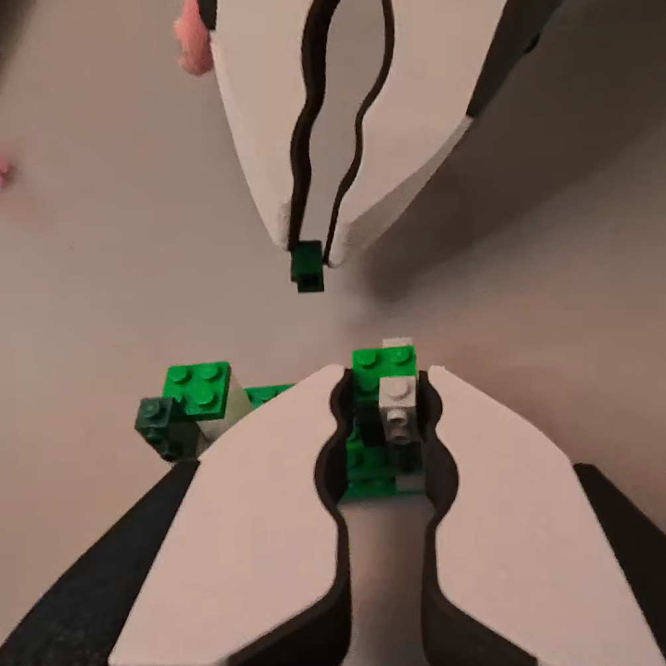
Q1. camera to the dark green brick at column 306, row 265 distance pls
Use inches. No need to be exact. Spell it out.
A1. six inches

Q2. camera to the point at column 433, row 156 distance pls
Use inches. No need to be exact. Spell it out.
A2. six inches

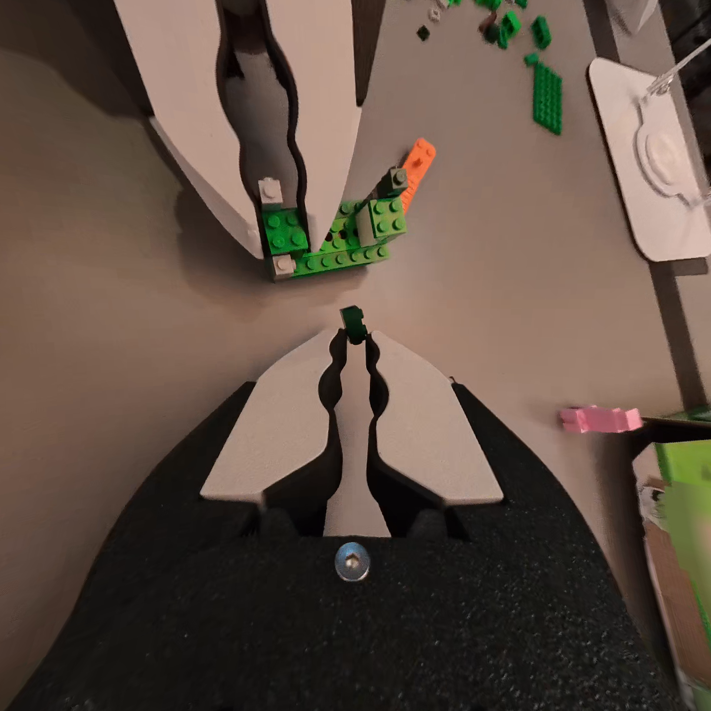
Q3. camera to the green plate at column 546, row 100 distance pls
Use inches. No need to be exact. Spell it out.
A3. eleven inches

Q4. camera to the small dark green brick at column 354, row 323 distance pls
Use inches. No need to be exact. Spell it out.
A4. five inches

